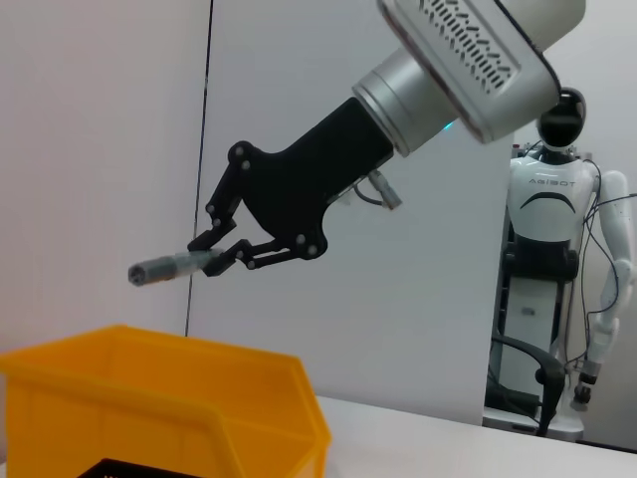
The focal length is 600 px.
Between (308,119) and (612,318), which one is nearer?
(308,119)

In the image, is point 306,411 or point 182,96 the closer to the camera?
point 306,411

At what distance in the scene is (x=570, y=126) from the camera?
6.797 feet

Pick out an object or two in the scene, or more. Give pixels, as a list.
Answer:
- glue (170,267)

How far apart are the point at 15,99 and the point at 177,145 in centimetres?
26.6

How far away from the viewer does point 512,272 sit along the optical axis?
7.567 feet

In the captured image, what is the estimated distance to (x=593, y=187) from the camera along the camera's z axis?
7.195 feet

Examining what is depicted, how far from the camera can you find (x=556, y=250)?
2244 mm

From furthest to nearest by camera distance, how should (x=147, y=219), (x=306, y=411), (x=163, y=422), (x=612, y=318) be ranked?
(x=612, y=318) → (x=147, y=219) → (x=306, y=411) → (x=163, y=422)

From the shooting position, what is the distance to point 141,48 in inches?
26.84

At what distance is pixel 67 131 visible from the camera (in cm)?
58.2

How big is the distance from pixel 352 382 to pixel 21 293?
418mm

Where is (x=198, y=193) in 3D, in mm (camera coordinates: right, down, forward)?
(-155, -65, 831)

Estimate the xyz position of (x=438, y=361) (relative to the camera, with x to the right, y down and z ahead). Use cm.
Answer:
(15.8, 15.1, 76.2)

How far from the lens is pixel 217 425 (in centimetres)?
37.1

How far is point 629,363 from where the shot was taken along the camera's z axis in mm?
2648

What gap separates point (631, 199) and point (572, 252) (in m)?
0.307

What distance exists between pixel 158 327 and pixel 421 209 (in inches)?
14.40
